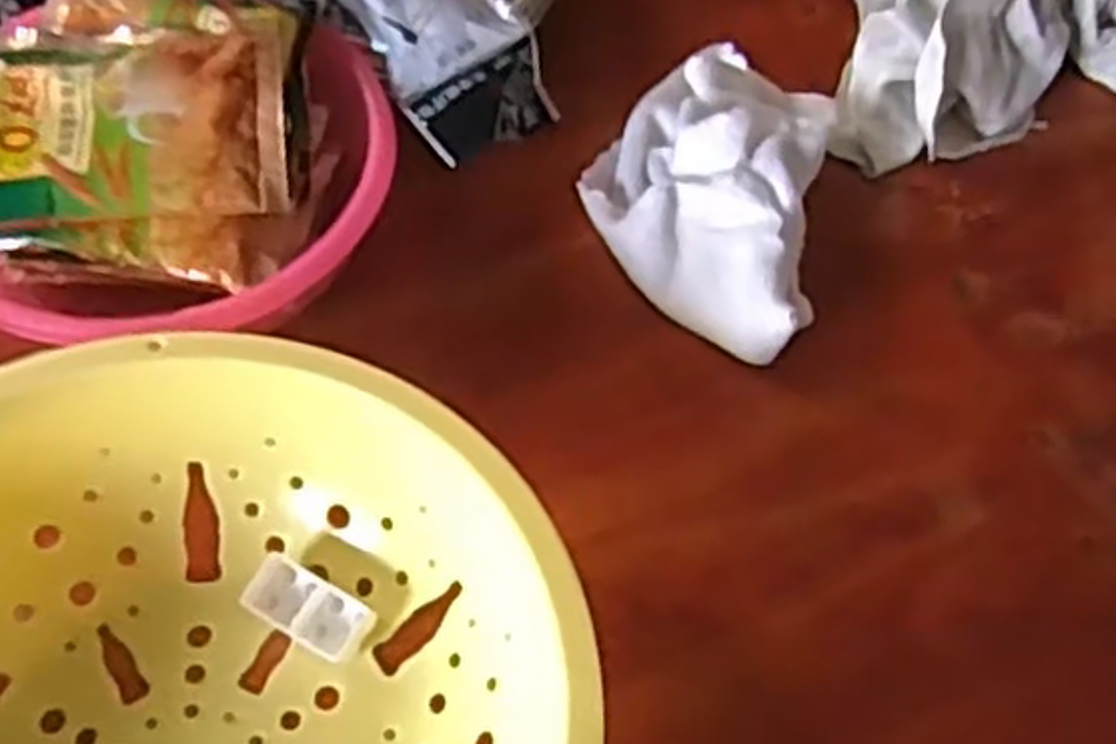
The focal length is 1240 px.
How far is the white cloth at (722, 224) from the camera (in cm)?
50.8
